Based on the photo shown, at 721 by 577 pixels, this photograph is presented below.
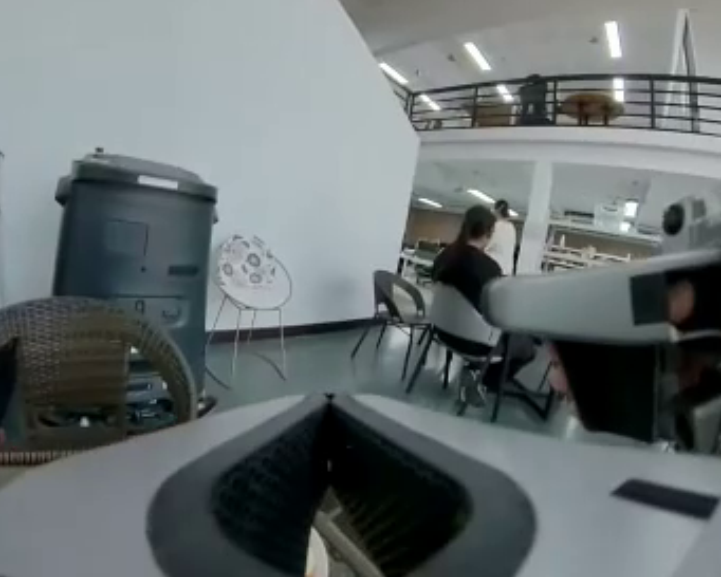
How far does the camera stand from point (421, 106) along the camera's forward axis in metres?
5.711

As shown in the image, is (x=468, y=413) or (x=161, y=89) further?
(x=468, y=413)

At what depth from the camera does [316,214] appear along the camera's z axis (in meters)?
2.443

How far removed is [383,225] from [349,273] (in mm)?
657

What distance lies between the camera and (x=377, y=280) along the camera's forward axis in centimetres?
244.1

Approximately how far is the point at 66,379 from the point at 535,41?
8.106m

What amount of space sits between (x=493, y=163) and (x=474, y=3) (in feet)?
10.201

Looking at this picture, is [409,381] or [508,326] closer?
[508,326]

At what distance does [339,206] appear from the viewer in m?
2.618

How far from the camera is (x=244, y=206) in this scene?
1.935 m

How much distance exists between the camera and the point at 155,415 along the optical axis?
42.07 inches

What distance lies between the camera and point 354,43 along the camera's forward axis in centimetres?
225.1

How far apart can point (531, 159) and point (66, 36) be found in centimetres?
502.3

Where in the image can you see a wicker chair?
(62, 366)

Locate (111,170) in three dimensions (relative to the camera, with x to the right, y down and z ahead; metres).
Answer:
(-0.754, -0.344, 0.746)

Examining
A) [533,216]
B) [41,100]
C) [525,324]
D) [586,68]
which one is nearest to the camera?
[525,324]

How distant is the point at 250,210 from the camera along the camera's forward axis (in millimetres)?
1981

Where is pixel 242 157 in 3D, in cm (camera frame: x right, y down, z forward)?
(-75.0, -83.4, 182.6)
